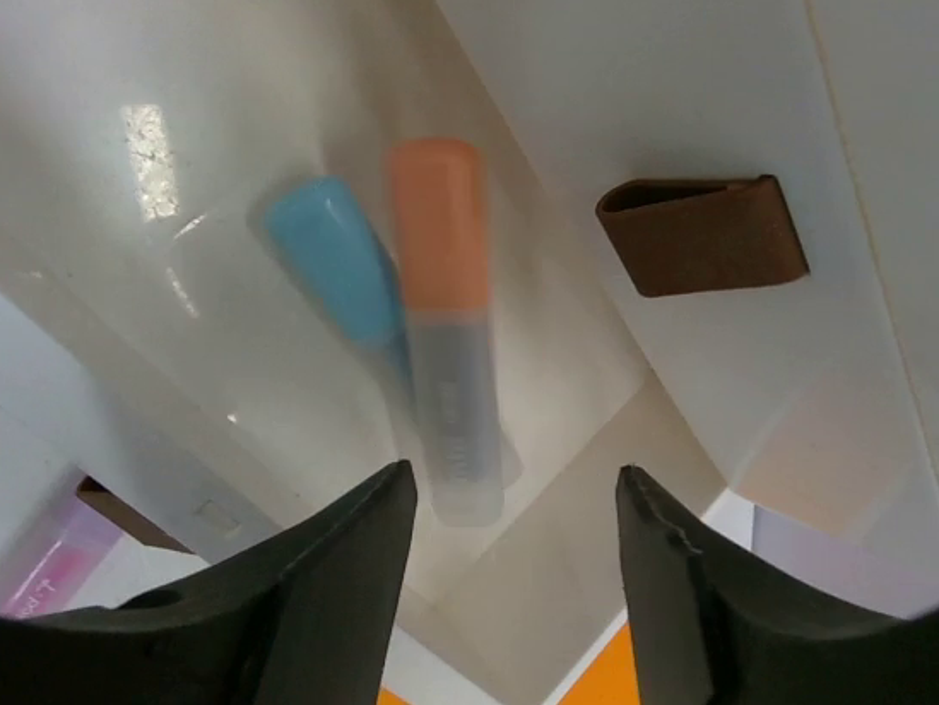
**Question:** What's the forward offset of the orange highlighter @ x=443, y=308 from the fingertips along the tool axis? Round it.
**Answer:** 0.06 m

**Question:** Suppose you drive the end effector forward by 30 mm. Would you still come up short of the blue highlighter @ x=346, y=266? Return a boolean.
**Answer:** true

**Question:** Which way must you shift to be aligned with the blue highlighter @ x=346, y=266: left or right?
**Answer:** left

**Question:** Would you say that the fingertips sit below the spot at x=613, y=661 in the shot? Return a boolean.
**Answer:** false

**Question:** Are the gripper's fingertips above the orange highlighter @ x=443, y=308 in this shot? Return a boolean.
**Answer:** false

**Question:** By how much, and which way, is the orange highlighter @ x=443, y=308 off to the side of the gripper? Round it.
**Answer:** left: 0.02 m

